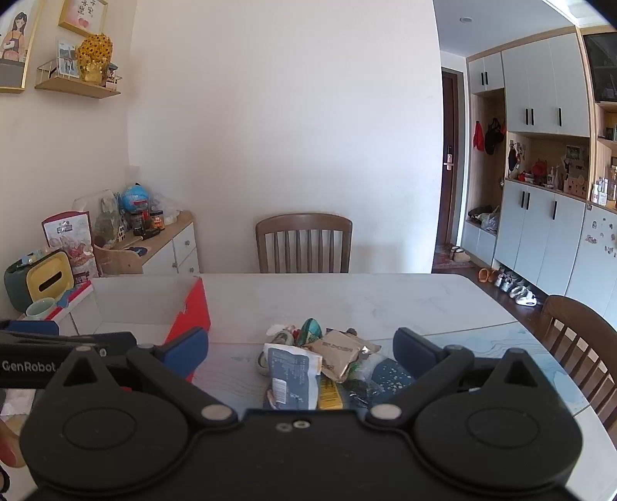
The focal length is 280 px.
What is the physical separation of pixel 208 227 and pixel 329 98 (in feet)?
2.83

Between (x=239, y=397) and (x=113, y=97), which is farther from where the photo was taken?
(x=113, y=97)

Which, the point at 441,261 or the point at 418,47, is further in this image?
the point at 441,261

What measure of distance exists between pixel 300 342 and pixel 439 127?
1.35 metres

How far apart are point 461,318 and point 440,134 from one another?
1118 millimetres

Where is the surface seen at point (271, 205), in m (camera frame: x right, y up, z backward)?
(-0.147, 0.275, -1.363)

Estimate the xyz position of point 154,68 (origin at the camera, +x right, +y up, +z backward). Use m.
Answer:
(-0.741, 0.977, -1.054)

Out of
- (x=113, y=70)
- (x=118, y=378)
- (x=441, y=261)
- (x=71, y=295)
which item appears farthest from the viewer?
(x=441, y=261)

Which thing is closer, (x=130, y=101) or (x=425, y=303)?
(x=425, y=303)

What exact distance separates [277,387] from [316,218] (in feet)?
3.47

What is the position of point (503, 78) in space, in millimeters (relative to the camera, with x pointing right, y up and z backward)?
(1863, 1711, -1738)

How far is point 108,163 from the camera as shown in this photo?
103.7cm

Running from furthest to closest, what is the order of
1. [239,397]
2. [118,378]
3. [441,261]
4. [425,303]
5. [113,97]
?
[441,261]
[113,97]
[425,303]
[239,397]
[118,378]

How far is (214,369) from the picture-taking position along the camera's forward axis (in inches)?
17.09

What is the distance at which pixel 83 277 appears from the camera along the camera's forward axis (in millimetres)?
670

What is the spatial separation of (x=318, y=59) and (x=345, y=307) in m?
1.16

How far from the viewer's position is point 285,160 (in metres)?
1.29

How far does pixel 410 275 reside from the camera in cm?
76.0

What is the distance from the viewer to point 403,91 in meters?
1.17

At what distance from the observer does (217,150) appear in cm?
124.7

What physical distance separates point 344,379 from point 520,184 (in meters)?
2.52

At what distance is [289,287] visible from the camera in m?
0.70

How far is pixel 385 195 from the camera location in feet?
4.50
